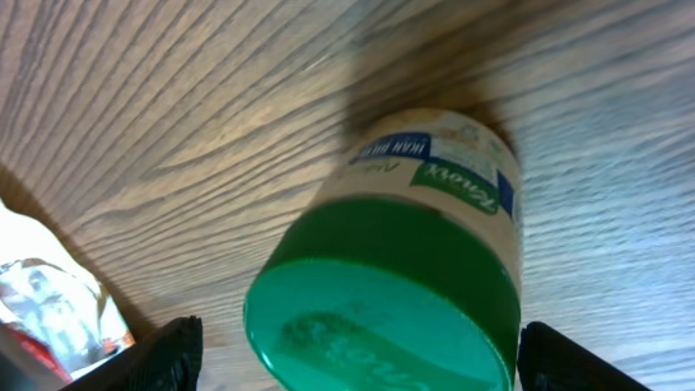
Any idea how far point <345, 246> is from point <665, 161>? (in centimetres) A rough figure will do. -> It comes to 11 cm.
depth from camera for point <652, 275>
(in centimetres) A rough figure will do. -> About 15 cm.
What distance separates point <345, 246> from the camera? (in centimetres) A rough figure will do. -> Around 8 cm.
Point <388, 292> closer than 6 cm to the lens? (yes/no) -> no
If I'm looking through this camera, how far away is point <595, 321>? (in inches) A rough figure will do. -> I'd say 7 in.
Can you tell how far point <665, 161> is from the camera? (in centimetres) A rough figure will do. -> It's 13 cm away.
